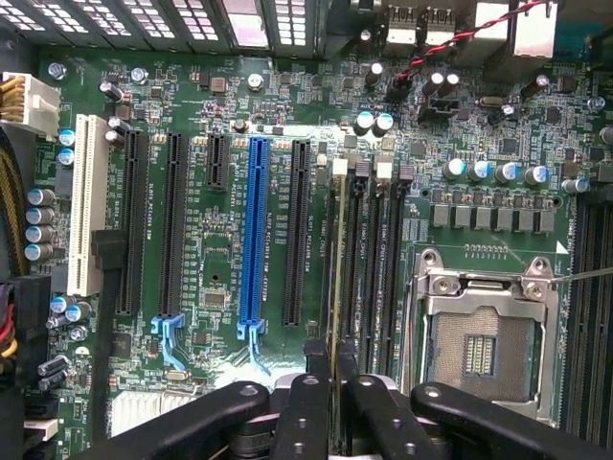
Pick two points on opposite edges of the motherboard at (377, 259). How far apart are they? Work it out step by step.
True size ~ 26.9 cm
Endpoints: (36, 252), (572, 263)
Size in the image = sqrt((572 - 36)**2 + (263 - 252)**2) = 536 px
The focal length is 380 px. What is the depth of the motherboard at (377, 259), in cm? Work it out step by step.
Distance from the camera = focal length * true size / size in the image = 380 * 26.9 / 536 = 19.1 cm
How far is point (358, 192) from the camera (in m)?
0.183
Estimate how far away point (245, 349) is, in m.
0.192
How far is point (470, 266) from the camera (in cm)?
19.0
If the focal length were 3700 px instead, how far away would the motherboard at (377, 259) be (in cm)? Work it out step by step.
Distance from the camera = focal length * true size / size in the image = 3700 * 26.9 / 536 = 185.7 cm
